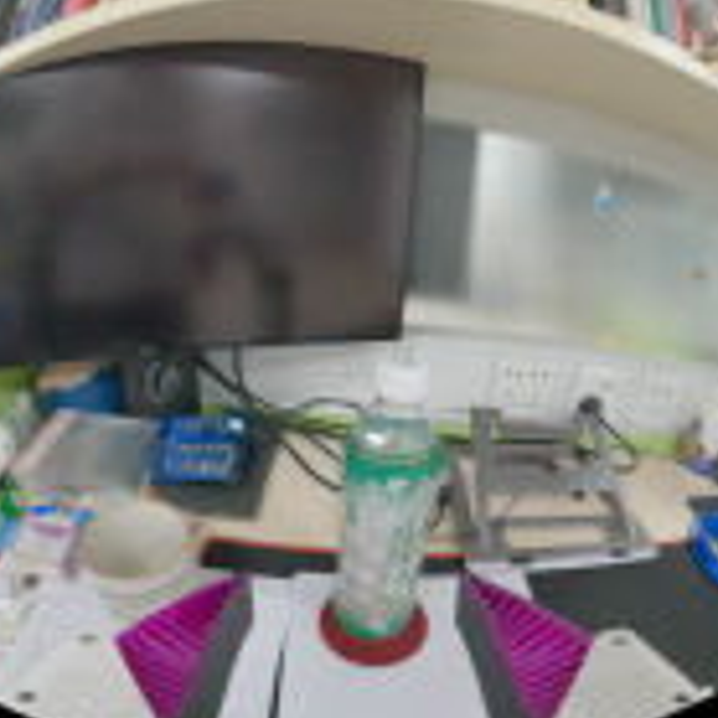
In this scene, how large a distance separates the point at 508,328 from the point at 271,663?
0.487 meters

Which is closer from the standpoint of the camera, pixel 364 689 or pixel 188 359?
pixel 364 689

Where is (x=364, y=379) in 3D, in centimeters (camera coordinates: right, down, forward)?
(0.7, 2.6, 58.1)

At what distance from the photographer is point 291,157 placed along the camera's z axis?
1.345 feet

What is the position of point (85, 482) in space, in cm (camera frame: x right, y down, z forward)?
(-27.3, 11.8, 37.8)

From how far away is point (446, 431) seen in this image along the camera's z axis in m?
0.600

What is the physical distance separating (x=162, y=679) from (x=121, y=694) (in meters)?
0.014

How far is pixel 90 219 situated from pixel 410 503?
1.283 ft

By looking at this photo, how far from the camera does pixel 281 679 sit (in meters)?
0.264

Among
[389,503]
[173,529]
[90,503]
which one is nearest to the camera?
[389,503]

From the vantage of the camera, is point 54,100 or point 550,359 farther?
point 550,359

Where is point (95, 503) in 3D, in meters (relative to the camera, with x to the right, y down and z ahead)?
(-0.273, 0.144, 0.394)

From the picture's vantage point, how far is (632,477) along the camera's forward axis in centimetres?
52.9

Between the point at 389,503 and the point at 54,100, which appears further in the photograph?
the point at 54,100

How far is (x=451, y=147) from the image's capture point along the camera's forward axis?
50.0 cm

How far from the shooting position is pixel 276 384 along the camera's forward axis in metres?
0.590

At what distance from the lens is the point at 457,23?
0.925 feet

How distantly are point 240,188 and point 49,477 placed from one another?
1.155ft

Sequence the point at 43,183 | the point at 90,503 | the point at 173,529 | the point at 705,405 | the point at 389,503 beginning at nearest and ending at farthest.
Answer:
the point at 389,503 < the point at 173,529 < the point at 43,183 < the point at 90,503 < the point at 705,405

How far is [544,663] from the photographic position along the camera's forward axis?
0.085 metres

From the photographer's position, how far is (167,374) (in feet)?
1.878

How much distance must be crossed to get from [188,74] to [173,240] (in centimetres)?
17.1

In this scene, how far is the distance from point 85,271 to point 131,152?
0.421 feet
